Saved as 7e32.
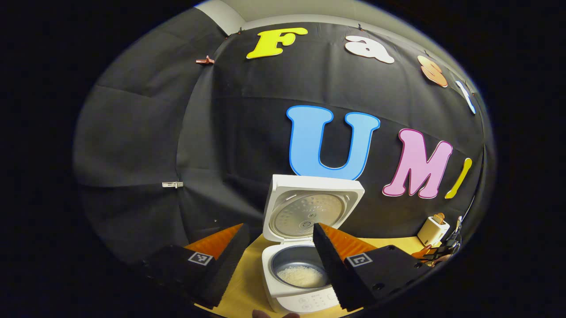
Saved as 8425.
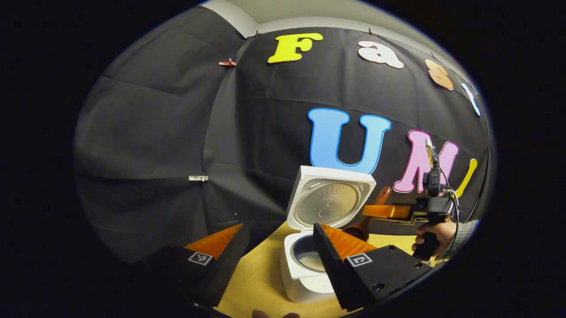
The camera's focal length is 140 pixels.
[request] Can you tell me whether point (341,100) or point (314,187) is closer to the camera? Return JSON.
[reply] {"result": "point (314,187)"}
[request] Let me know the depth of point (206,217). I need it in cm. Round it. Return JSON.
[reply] {"result_cm": 61}
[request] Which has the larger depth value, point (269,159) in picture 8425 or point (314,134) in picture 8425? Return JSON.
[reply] {"result": "point (269,159) in picture 8425"}
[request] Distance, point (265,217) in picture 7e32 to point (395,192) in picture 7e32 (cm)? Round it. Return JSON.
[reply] {"result_cm": 52}
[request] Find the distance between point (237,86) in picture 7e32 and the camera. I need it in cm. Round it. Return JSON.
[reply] {"result_cm": 53}
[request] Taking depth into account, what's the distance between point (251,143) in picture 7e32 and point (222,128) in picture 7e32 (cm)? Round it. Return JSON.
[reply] {"result_cm": 17}
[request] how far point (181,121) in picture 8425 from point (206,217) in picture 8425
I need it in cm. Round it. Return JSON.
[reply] {"result_cm": 55}
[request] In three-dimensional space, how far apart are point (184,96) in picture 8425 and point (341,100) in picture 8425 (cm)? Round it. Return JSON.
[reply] {"result_cm": 67}
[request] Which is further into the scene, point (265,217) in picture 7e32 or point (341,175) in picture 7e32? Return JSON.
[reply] {"result": "point (341,175) in picture 7e32"}
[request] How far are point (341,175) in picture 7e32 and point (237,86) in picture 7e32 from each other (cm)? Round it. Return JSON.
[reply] {"result_cm": 61}
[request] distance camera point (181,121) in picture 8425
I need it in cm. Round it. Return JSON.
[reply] {"result_cm": 47}
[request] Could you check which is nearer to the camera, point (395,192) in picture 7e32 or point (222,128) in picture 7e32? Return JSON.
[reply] {"result": "point (395,192) in picture 7e32"}
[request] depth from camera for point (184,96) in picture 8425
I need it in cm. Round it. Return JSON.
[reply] {"result_cm": 44}
